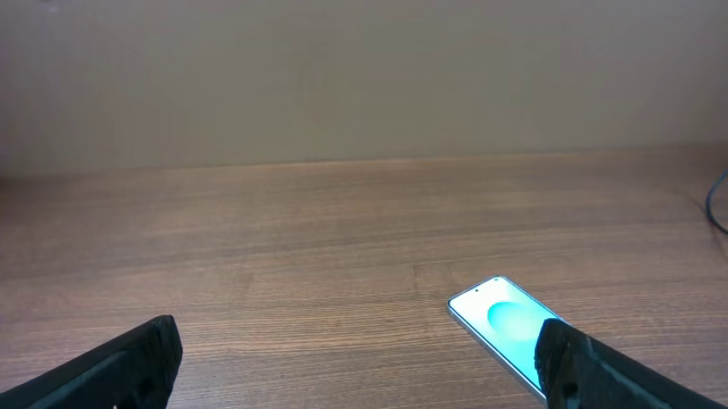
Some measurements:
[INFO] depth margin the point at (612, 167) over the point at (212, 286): 21.7 cm
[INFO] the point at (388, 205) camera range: 49.2 cm
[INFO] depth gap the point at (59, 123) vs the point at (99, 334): 25.3 cm
